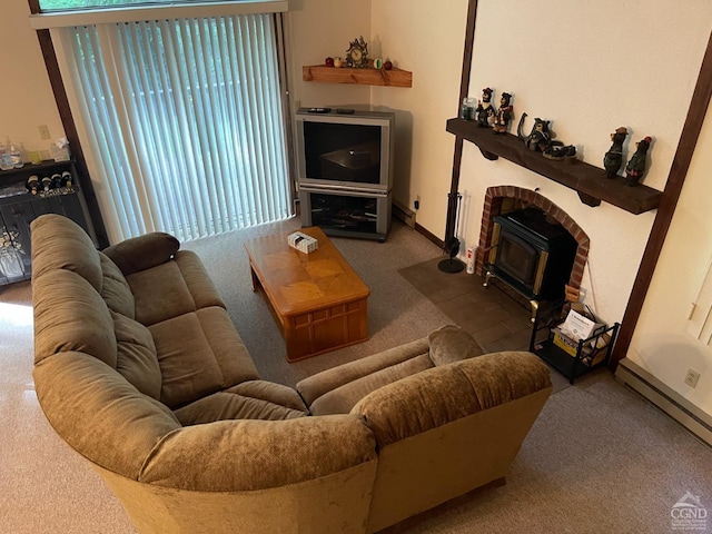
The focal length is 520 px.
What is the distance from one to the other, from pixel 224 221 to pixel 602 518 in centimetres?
382

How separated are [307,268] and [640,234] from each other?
2062mm

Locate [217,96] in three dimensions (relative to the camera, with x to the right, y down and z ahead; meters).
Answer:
(-1.17, -1.45, 4.37)

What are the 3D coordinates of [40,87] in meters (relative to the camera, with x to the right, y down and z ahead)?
(-2.34, -1.33, 3.83)

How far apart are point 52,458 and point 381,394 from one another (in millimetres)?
2030

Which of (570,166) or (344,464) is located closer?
(344,464)

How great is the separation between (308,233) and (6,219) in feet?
7.49

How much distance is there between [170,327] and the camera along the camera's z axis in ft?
9.75

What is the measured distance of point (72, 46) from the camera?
148 inches

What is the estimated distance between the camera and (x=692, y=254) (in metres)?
2.62

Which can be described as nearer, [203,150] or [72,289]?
[72,289]

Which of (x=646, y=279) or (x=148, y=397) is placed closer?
(x=148, y=397)

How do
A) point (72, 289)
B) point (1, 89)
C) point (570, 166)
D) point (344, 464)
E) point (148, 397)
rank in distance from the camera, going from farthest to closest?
point (1, 89)
point (570, 166)
point (72, 289)
point (148, 397)
point (344, 464)

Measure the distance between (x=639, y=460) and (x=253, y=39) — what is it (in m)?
4.06

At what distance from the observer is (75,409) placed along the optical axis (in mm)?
1727

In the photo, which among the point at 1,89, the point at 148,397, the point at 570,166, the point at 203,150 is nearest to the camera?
the point at 148,397

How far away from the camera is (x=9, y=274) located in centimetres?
413

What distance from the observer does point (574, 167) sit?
3.04 meters

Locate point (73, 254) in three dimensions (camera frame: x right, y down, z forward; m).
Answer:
(-1.50, -0.07, 2.74)

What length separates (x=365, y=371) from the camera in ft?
8.71

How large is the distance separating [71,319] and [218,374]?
2.44 ft

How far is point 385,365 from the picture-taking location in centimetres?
270

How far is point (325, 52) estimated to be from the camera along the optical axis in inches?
185
